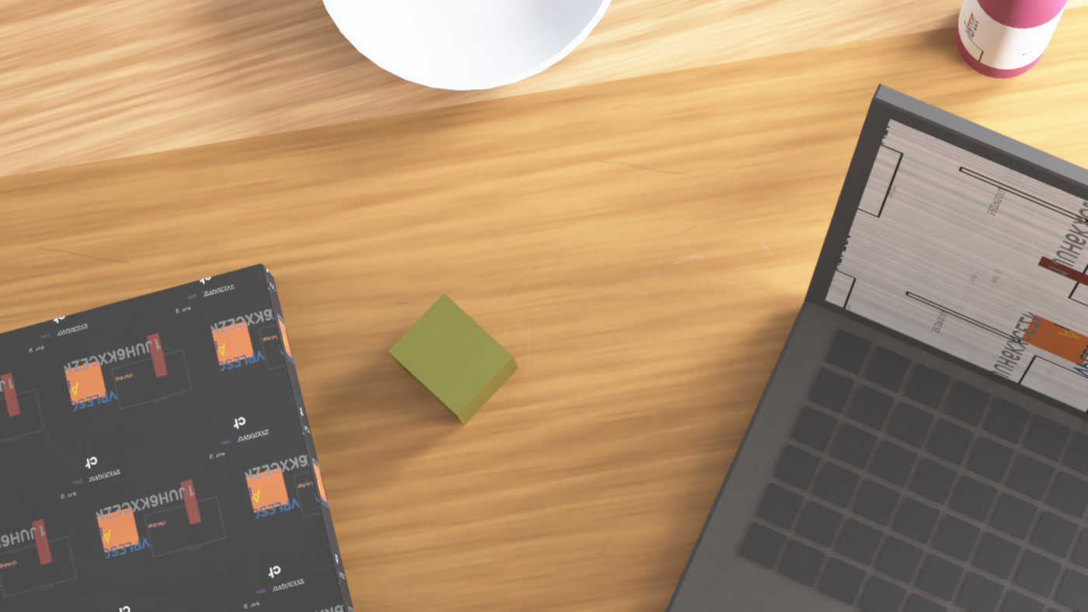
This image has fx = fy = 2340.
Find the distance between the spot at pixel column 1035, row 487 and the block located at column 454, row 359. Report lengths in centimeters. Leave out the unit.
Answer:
26.2
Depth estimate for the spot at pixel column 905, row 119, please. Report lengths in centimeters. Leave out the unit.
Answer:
88.9
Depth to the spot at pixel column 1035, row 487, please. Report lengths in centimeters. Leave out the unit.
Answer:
103.0
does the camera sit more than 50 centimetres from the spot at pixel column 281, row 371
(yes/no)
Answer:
yes
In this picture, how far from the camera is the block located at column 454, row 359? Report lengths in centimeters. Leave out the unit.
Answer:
104.1
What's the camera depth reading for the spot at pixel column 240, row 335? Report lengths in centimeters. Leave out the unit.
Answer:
105.0
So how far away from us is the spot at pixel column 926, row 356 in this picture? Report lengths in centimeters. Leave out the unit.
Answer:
104.6
